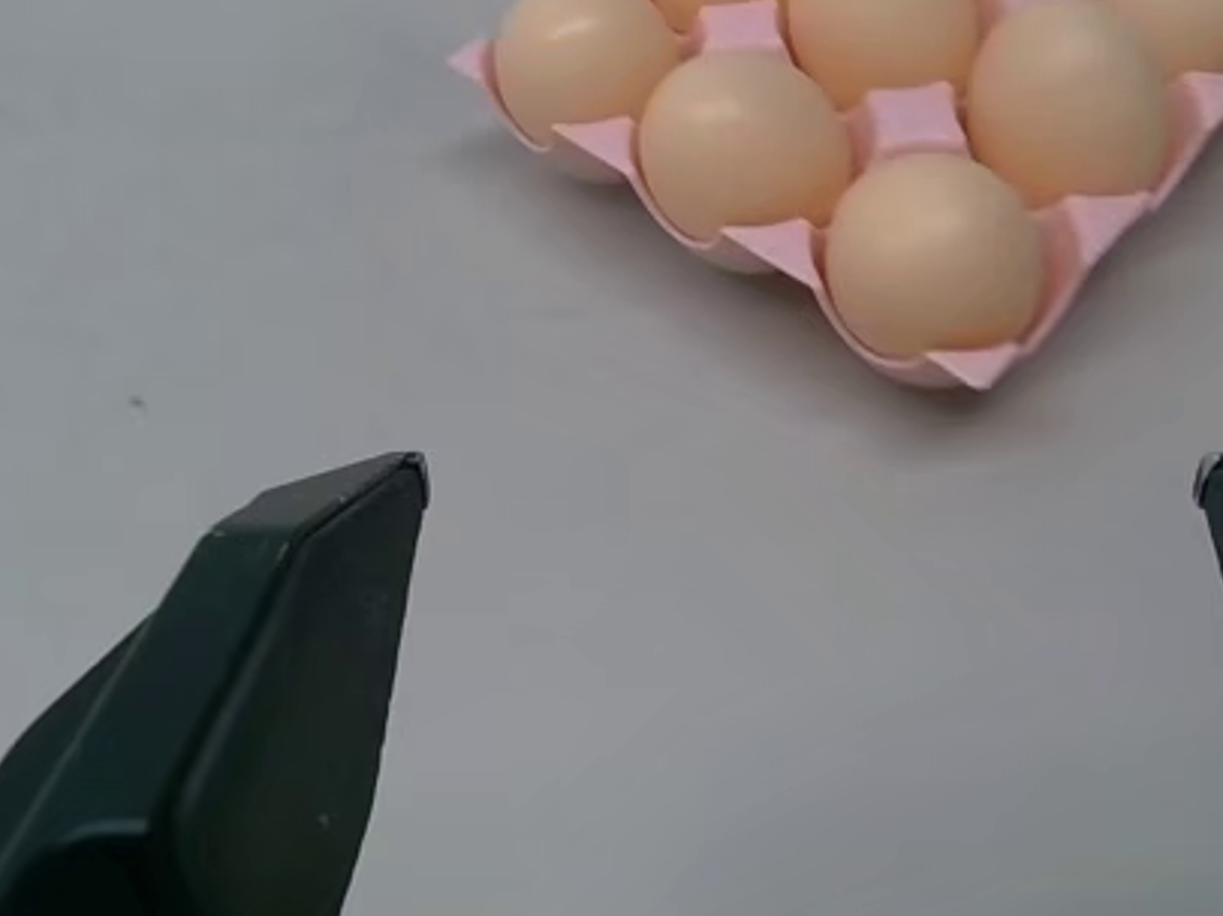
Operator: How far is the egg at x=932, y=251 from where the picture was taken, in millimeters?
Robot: The depth is 206 millimeters.
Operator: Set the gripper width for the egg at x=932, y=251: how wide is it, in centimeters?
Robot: That'd be about 3.9 centimeters.
